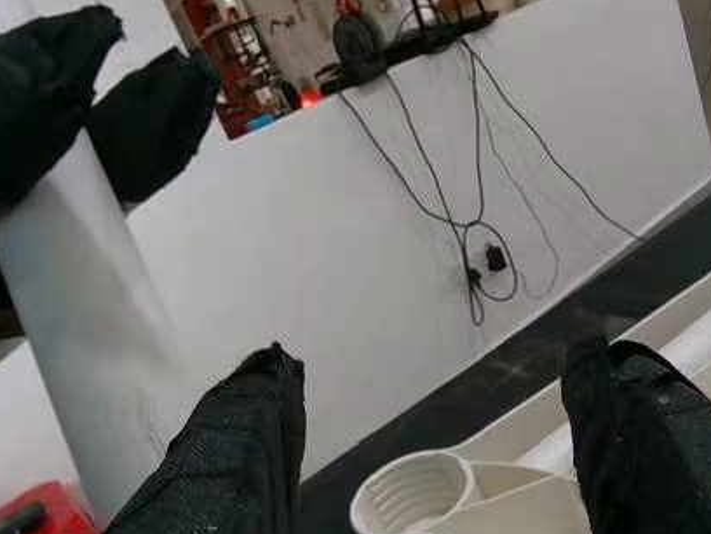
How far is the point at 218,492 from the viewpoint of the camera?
0.068 meters

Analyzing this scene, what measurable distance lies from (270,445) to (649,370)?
1.84 inches

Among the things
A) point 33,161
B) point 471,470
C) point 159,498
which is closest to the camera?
point 159,498

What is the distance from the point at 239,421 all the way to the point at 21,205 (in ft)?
0.386

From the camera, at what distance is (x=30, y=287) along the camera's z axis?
0.564ft

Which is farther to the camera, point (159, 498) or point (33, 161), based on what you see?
point (33, 161)

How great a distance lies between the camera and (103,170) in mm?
185

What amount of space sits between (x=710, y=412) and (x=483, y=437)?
29.1 cm

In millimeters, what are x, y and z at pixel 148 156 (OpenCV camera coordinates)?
(-52, -28, 180)

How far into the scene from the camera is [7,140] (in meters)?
0.155

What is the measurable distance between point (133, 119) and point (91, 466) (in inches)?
3.38

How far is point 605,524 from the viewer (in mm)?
82

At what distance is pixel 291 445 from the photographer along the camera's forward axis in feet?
0.296

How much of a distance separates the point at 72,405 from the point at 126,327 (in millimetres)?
23

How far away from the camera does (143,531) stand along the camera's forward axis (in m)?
0.065

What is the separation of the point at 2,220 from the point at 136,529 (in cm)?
13.1

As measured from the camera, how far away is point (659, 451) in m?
0.073

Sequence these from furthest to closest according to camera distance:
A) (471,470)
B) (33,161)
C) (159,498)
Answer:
1. (471,470)
2. (33,161)
3. (159,498)

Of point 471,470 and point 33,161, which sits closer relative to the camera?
point 33,161

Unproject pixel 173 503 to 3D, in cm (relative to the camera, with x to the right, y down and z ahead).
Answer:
(-1.7, 2.3, 6.7)

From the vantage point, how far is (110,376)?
0.568ft

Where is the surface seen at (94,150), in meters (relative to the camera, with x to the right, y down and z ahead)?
(-0.066, -0.029, 0.183)
